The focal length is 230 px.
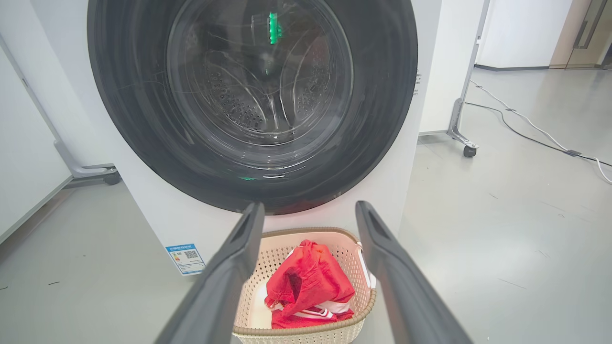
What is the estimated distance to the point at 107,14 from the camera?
11.60 inches

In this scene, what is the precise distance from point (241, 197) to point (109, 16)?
336 millimetres

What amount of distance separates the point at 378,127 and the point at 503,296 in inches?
23.85

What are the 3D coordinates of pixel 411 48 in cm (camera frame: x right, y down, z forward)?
(16.0, -20.8, 35.4)

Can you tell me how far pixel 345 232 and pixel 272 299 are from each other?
0.688 feet

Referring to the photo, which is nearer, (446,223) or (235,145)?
(235,145)

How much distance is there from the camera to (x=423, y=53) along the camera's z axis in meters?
0.39

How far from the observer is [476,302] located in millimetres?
593

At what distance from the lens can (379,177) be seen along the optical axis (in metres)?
0.52

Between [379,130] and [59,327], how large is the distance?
0.74 metres

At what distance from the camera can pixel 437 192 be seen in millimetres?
1009

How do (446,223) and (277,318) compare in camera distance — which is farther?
(446,223)

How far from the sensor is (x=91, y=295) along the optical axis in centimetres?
49.4

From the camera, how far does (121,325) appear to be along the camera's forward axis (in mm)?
458

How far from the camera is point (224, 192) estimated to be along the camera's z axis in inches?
18.10

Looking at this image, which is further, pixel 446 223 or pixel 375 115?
pixel 446 223

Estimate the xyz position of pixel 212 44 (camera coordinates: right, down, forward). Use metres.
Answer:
(-0.162, -0.238, 0.392)

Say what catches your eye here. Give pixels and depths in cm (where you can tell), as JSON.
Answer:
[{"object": "door", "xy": [134, 96]}, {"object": "clothes", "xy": [309, 282], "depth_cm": 40.2}, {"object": "basket", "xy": [277, 253], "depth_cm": 55.6}]
